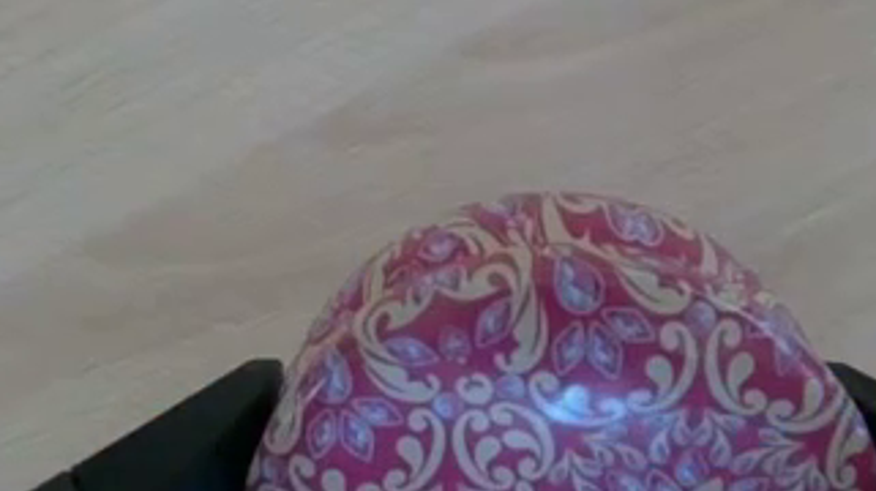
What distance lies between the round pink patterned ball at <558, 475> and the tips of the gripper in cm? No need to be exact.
The gap is 3cm.

